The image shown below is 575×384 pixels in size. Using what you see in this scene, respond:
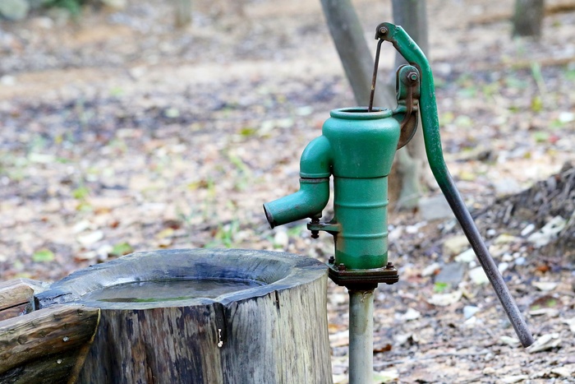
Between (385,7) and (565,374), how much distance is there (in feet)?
90.2

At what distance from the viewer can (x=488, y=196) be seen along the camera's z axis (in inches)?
361

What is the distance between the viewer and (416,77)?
13.1ft

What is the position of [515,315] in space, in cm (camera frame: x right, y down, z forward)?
(64, 35, 419)

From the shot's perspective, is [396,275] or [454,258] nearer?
[396,275]

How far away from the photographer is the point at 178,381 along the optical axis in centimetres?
357

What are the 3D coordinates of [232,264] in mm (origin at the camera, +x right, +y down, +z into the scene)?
(-164, 214, 4398)

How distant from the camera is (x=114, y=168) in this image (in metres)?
12.8

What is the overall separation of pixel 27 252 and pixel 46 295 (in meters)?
5.69

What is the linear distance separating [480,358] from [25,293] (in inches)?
88.7

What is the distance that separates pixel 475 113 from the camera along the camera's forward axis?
13.9 m

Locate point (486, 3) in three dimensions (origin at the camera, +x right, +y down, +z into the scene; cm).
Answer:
(408, -385, 3041)

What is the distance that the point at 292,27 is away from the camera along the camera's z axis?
2902cm

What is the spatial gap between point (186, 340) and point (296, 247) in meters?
5.15

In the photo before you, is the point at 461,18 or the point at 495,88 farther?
the point at 461,18

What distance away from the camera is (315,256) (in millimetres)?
8375

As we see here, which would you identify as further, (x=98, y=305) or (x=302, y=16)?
(x=302, y=16)

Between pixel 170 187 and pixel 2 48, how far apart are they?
48.2ft

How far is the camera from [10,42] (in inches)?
1030

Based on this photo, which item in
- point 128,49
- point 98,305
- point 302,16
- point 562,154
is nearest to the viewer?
point 98,305

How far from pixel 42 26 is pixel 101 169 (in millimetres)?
16391

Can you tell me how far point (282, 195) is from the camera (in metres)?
10.4

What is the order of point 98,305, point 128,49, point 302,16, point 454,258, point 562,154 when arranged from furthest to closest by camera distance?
point 302,16 → point 128,49 → point 562,154 → point 454,258 → point 98,305
